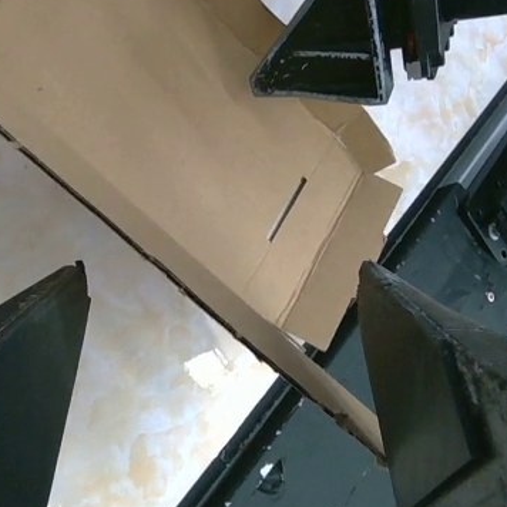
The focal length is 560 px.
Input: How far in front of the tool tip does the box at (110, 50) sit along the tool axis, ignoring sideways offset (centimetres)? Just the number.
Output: 17.8
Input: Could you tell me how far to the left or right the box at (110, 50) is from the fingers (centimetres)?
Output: left 6.1
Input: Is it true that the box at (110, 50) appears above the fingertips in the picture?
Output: yes
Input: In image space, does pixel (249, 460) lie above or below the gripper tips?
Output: below
